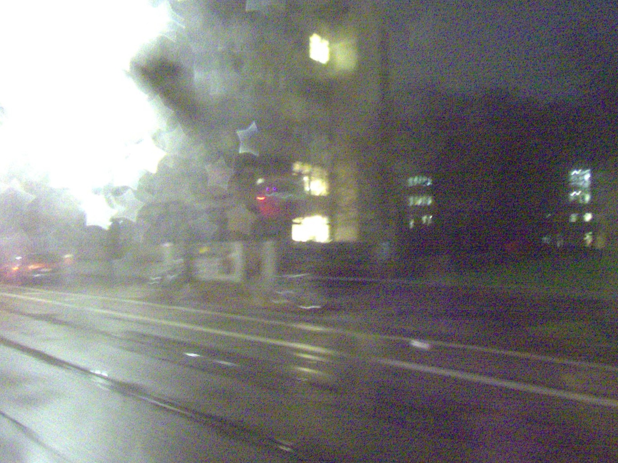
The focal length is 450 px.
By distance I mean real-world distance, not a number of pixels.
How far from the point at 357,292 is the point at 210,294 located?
185 inches

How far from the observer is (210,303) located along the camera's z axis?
1236 cm

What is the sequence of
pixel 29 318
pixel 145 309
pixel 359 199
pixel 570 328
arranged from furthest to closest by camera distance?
pixel 359 199
pixel 145 309
pixel 29 318
pixel 570 328

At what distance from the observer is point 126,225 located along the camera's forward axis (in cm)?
4222

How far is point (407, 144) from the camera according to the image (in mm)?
19479

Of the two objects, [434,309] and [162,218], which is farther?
[162,218]

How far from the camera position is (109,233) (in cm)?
4421

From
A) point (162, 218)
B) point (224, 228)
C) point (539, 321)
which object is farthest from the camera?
point (162, 218)

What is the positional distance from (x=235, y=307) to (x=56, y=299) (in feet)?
22.5

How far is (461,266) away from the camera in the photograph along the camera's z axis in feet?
86.9

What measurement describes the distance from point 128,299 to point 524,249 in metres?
41.2

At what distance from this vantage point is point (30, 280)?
20.2m

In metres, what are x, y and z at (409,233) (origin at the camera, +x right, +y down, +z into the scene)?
(12.16, 0.28, 55.59)

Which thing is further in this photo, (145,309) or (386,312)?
(145,309)

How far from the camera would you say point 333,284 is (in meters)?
16.8

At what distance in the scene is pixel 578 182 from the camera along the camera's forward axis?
890 inches

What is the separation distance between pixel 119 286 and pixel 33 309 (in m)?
8.63

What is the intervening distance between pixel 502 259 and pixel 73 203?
44.3 m

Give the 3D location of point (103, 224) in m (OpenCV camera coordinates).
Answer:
(-20.86, -0.73, 44.40)

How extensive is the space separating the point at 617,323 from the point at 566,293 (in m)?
4.70

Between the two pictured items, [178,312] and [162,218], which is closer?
[178,312]

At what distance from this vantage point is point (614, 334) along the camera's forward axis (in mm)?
7199

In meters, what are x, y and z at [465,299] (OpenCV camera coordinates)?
(4.19, 1.77, 12.34)
